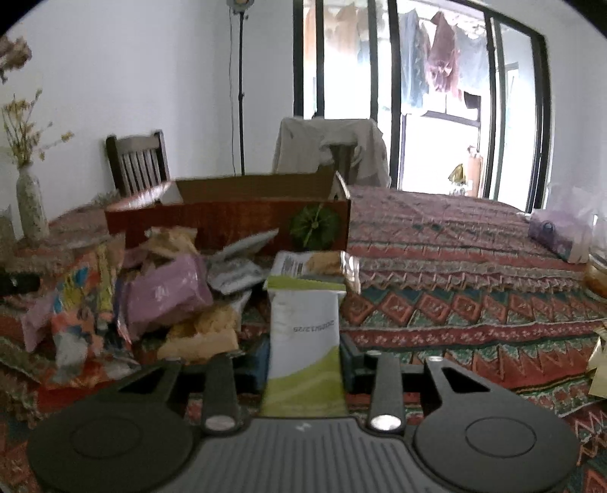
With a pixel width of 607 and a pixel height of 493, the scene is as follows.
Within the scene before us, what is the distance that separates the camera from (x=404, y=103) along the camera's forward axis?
2067mm

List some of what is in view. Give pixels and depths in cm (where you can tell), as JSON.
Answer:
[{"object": "white-and-green snack packet", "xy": [305, 334], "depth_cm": 12.0}, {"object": "purple pack", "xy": [562, 231]}, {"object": "patterned tablecloth", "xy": [474, 273], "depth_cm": 29.4}]

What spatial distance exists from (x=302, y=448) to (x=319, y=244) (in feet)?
0.93

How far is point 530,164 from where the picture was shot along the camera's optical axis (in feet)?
6.12

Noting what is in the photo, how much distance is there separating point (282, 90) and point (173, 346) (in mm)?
2048

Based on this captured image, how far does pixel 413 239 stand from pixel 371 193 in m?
0.31

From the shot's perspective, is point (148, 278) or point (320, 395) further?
point (148, 278)

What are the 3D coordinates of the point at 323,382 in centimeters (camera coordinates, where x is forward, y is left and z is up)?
(10.5, -0.7, -4.2)

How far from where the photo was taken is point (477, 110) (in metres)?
2.82

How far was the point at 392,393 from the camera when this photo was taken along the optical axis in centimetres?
6.9

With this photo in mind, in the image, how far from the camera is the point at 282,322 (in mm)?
124

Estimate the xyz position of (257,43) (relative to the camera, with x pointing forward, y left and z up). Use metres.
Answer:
(1.496, 0.339, 1.654)

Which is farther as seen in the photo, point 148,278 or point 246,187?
point 246,187

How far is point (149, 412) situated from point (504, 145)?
2.74 m

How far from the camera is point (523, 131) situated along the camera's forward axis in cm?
177.5

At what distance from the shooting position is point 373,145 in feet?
3.68

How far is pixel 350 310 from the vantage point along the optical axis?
0.24 meters

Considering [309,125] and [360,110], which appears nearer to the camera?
[309,125]
